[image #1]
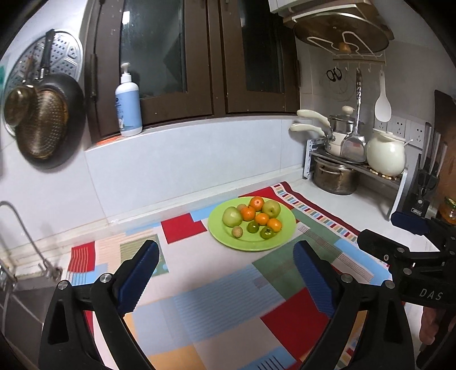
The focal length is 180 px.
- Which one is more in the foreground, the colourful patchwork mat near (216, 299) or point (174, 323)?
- point (174, 323)
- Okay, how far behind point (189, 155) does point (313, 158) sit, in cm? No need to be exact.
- 19 cm
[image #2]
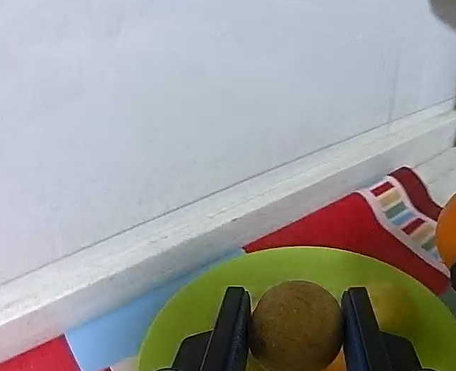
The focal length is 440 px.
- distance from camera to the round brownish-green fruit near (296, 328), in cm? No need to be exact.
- 10 cm
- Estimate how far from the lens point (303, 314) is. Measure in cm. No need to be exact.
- 11 cm
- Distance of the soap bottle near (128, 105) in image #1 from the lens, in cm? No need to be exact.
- 32 cm
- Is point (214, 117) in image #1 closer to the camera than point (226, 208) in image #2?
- no
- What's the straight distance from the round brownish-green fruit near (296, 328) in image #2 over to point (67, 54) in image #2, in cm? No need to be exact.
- 20 cm
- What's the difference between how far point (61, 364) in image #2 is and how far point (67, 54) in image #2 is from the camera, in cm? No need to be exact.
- 5 cm
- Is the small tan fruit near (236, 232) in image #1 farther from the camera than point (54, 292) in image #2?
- yes
